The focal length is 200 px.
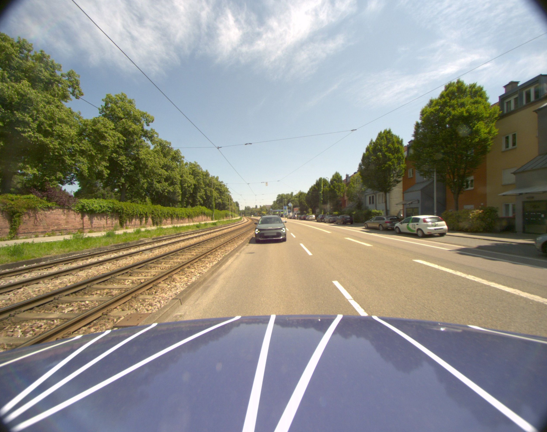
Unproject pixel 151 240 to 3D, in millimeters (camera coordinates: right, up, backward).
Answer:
(-7886, -1575, -12741)

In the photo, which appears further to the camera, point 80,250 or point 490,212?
point 490,212

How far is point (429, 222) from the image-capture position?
13.8 metres

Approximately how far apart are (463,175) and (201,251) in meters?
21.1

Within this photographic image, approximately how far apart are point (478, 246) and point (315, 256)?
9.76 metres

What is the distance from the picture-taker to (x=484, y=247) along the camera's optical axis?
1019 centimetres

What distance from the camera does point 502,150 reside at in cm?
1588

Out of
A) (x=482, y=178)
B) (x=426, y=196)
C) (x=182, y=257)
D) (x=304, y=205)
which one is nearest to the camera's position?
(x=182, y=257)

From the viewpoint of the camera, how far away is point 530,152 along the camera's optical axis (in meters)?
14.1

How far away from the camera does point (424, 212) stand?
69.9ft

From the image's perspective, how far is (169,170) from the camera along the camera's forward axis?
117ft

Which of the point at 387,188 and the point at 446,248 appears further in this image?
the point at 387,188

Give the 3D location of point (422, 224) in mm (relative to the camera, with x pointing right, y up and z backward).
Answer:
(10458, -598, -13880)

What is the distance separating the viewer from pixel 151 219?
83.6 ft

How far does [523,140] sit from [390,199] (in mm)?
15715

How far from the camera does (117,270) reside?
6339 mm

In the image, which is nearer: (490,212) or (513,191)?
(513,191)

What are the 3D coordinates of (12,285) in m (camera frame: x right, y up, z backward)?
(-6.91, -1.83, -5.23)

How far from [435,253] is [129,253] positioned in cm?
1374

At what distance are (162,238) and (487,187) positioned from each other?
1053 inches

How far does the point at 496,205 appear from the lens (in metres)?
16.3

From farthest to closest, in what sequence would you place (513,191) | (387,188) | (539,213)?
(387,188), (513,191), (539,213)

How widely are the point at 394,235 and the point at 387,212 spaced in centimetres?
1211
